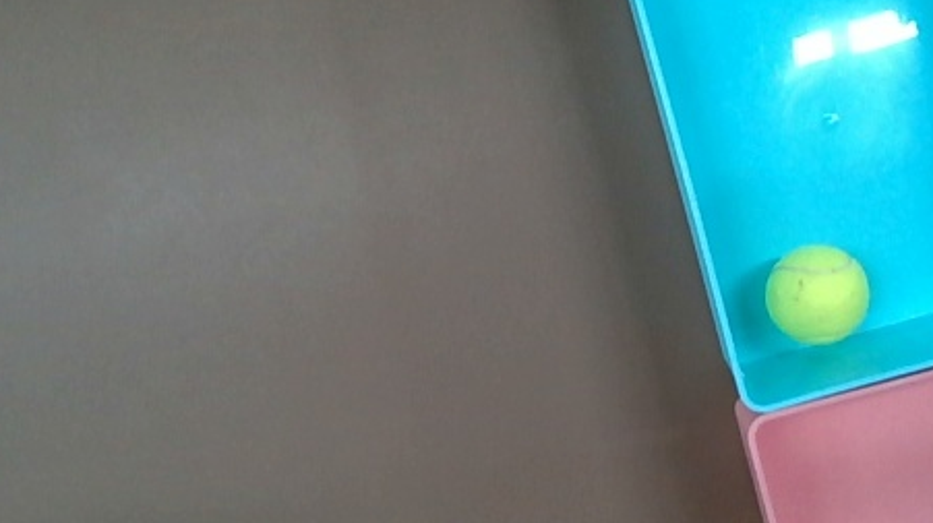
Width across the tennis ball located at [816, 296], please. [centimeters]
6.4 cm or so.
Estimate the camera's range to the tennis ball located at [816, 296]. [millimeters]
It's 512 mm away.
